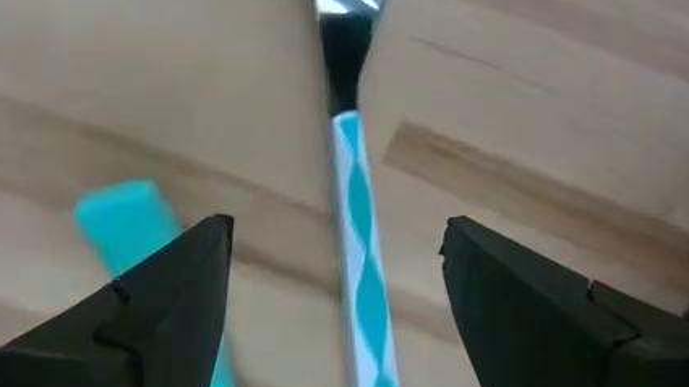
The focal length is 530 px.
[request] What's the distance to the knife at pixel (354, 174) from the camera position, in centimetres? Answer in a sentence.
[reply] The distance between the camera and the knife at pixel (354, 174) comes out to 12.4 centimetres.
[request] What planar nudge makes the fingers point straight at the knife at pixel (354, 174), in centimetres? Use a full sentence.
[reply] To line the gripper up with the knife at pixel (354, 174), it should move 0.2 centimetres to the right and 0.8 centimetres up.
